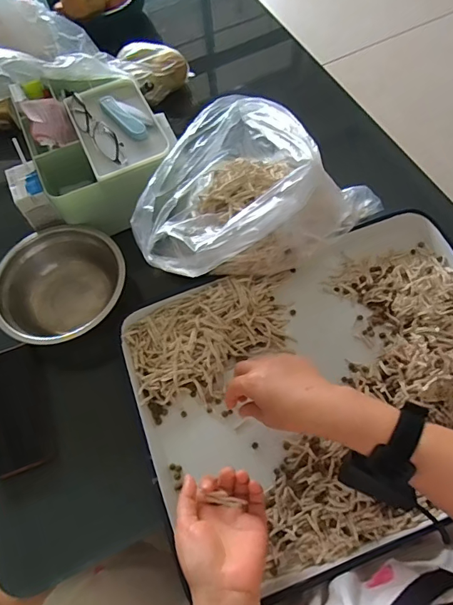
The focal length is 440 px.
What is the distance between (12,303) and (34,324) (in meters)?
0.041

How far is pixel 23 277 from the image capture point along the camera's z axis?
57.9 cm

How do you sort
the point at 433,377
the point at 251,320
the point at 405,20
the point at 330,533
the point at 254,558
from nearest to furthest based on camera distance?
the point at 254,558 < the point at 330,533 < the point at 433,377 < the point at 251,320 < the point at 405,20

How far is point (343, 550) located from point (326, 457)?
0.296 ft

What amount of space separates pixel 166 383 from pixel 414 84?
4.114 feet

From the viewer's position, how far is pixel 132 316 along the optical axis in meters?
0.577

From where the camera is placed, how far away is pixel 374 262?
0.603m

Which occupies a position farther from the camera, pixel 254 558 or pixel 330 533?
pixel 330 533

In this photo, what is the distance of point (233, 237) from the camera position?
0.468m

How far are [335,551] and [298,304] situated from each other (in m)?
0.285

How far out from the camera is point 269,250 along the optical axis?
553 mm

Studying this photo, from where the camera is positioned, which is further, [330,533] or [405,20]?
[405,20]

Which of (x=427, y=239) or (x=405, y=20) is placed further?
(x=405, y=20)

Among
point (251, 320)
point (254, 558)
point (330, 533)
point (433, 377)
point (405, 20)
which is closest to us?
point (254, 558)

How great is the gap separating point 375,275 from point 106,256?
1.201 ft

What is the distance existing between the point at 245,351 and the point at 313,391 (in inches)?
5.73

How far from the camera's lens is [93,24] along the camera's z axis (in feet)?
2.830

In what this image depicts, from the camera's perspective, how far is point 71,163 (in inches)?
24.15

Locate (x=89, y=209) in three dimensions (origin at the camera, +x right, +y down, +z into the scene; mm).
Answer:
(-188, -127, 598)

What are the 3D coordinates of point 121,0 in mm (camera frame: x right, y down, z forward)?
(-194, -555, 804)

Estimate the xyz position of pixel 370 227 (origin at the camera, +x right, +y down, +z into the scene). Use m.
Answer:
(0.200, -0.104, 0.609)

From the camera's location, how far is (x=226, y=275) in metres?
0.580

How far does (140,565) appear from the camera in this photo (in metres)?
0.517
